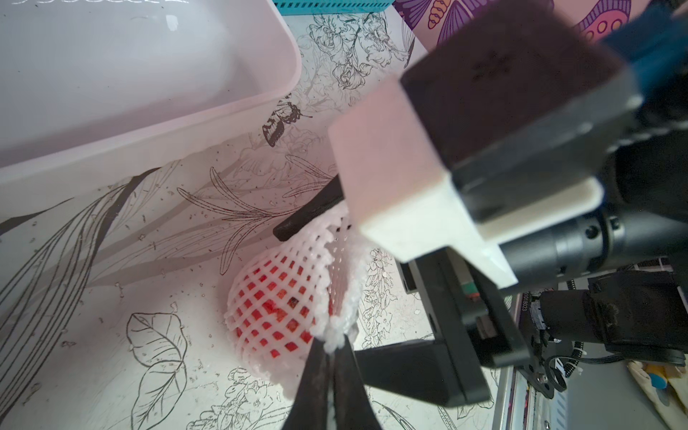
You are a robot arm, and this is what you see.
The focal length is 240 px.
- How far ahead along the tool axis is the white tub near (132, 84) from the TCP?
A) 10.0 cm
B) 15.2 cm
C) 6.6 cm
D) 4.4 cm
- B)
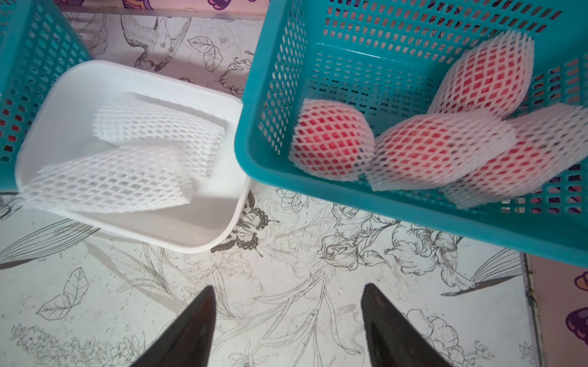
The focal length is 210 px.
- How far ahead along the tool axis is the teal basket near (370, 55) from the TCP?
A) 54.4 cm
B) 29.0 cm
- B)
